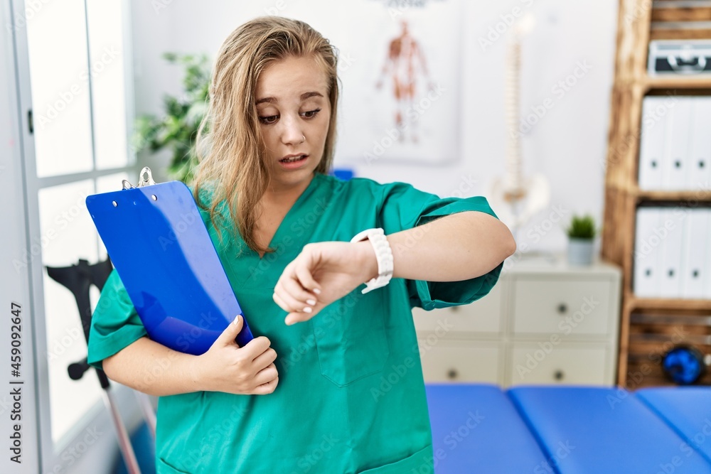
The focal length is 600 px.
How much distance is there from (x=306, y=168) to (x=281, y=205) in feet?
0.29

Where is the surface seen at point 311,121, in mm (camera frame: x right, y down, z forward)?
(-63, -167, 865)

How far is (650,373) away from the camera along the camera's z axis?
8.45ft

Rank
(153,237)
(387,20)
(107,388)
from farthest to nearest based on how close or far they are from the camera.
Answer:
(387,20) > (107,388) > (153,237)

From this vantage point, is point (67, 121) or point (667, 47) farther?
point (667, 47)

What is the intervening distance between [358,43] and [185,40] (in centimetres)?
77

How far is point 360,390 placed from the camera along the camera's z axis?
35.1 inches

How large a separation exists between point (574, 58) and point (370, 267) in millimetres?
2267

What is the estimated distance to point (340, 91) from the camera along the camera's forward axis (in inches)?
40.8

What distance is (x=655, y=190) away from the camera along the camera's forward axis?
2.37 metres

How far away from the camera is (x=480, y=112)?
8.72ft

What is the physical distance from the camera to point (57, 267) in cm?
129

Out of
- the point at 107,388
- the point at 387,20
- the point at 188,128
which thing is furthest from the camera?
the point at 387,20

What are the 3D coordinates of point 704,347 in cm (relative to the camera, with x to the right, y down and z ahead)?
(147, 47, 252)

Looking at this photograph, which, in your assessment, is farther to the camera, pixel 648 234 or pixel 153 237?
pixel 648 234

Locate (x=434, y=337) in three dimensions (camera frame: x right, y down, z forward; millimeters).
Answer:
(322, 411, 2449)

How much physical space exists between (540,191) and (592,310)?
1.74ft

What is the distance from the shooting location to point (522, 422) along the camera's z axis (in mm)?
1455

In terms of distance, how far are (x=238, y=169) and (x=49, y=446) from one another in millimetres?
873

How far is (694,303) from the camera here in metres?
2.38

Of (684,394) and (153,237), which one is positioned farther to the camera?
(684,394)

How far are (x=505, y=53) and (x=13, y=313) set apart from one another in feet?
7.06

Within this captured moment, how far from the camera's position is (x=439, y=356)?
8.09 feet
